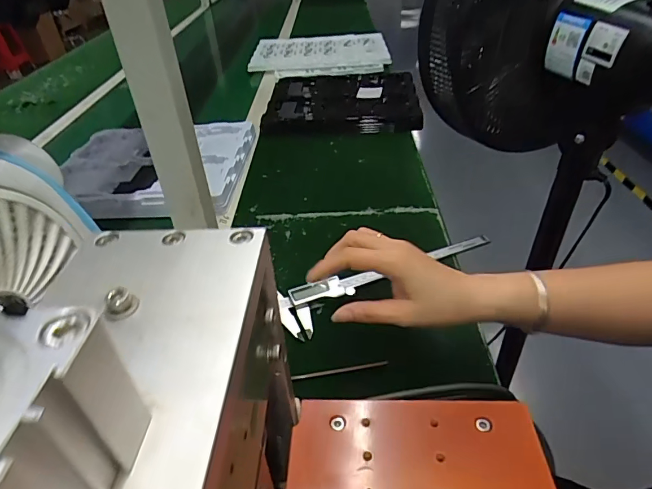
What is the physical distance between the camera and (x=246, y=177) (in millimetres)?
726

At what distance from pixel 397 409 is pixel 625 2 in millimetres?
494

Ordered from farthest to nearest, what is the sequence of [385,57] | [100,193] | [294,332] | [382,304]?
[385,57], [100,193], [294,332], [382,304]

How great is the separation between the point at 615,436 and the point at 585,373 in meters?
0.116

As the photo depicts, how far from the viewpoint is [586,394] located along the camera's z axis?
789mm

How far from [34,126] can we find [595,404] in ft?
4.287

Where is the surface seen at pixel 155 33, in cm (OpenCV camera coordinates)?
(-15.2, -18.9, 39.0)

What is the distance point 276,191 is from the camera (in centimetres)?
68.7

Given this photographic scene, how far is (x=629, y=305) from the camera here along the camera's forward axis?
381 mm

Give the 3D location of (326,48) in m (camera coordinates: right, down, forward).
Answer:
(-0.001, -0.575, 1.290)

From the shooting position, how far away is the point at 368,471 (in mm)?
238

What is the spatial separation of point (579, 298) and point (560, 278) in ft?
0.075

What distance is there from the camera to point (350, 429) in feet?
0.846

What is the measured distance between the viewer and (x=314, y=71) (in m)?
1.168

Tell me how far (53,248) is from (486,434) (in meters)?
0.338

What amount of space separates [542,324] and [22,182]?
438 millimetres

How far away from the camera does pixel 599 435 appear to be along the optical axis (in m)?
0.783

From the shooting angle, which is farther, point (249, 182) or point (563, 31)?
point (249, 182)

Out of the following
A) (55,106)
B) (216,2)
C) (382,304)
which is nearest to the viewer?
(382,304)

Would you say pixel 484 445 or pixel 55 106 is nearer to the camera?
pixel 484 445

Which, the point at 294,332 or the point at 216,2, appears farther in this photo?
the point at 216,2

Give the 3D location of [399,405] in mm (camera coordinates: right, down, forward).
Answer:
(45, 98, 268)

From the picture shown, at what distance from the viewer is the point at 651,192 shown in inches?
71.77
